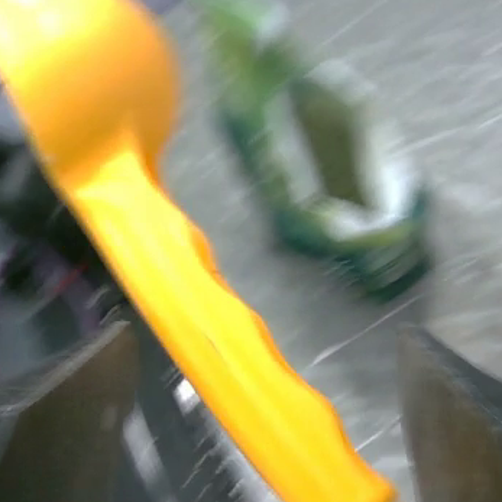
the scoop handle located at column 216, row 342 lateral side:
Left.
